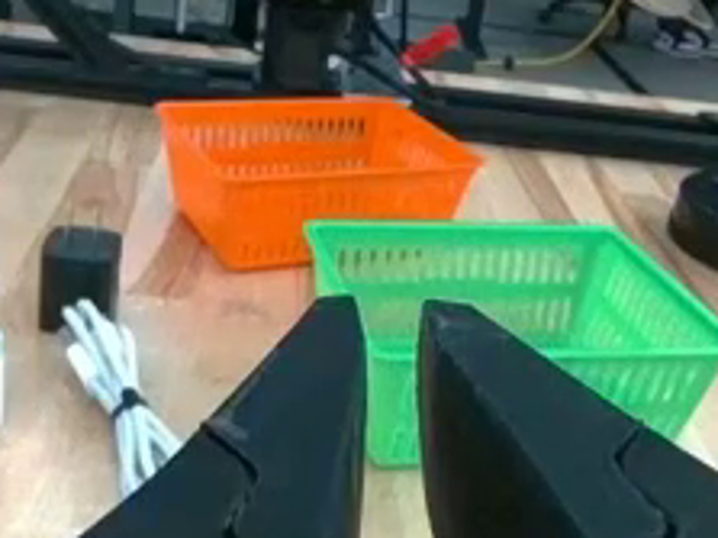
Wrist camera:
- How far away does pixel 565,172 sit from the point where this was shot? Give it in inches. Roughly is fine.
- 29 in
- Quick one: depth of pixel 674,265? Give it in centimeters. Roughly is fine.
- 62 cm
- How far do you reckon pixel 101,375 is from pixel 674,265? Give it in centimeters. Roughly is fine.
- 36 cm
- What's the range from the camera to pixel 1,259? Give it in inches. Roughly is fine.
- 20 in
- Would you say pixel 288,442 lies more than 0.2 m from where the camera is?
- no
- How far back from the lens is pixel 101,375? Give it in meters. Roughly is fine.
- 0.40 m
